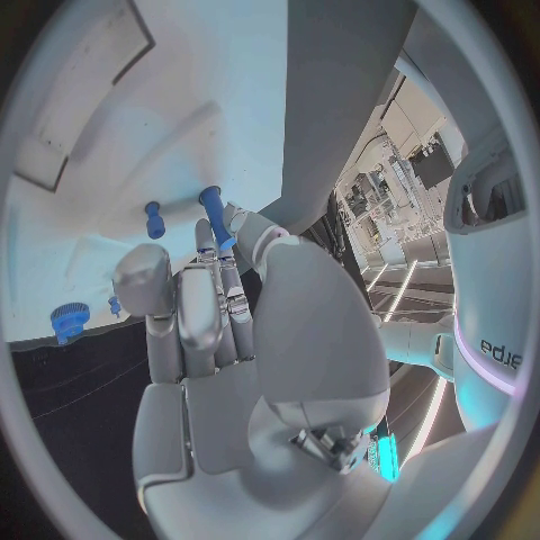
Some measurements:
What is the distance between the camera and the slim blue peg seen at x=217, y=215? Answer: Approximately 12.1 cm
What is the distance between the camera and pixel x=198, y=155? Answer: Approximately 9.0 cm
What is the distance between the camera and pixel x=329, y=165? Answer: Approximately 23.1 cm
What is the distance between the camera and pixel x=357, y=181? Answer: Approximately 291.5 cm
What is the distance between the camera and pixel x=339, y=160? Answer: Approximately 23.2 cm
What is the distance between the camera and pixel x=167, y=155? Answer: Approximately 7.4 cm
